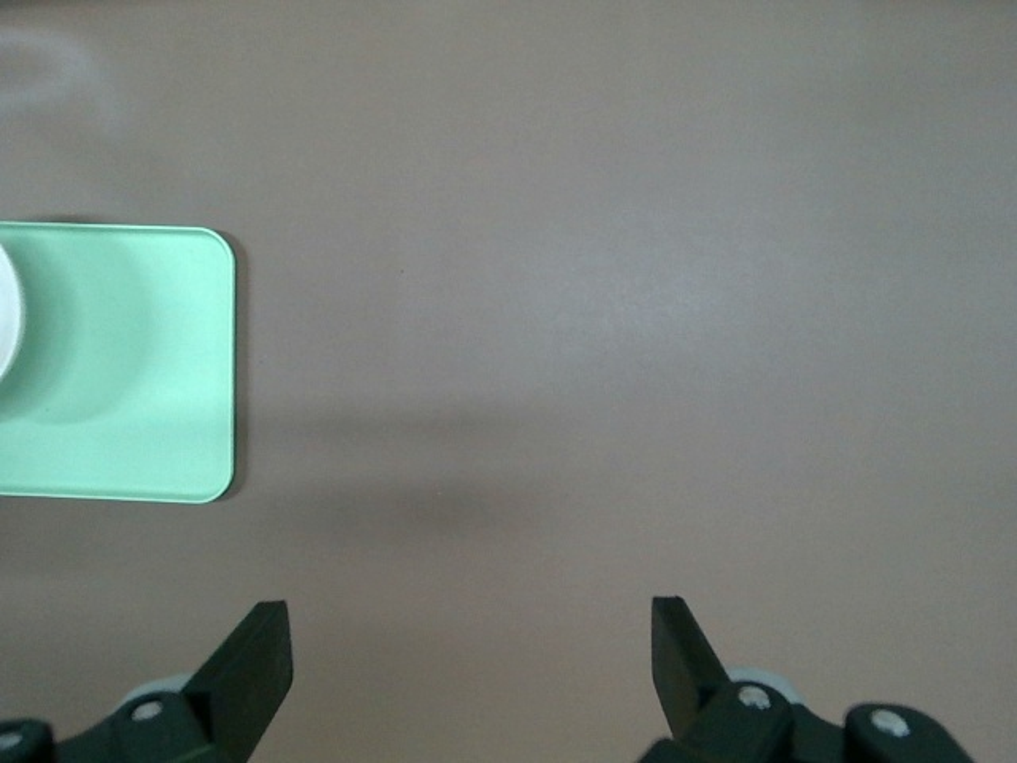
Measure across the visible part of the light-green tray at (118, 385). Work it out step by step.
Physical span ≈ 26.6 cm
Edges: (117, 226), (117, 498)
Span in pixels = 498 - 226 = 272 px
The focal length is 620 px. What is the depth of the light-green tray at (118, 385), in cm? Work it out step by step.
Distance = focal length × physical span / span in pixels = 620 × 26.6 / 272 = 60.6 cm
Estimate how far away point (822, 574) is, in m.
0.586
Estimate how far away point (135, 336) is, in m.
0.593
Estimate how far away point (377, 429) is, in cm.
59.4
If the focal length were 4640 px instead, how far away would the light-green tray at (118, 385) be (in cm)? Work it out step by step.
Distance = focal length × physical span / span in pixels = 4640 × 26.6 / 272 = 453.8 cm
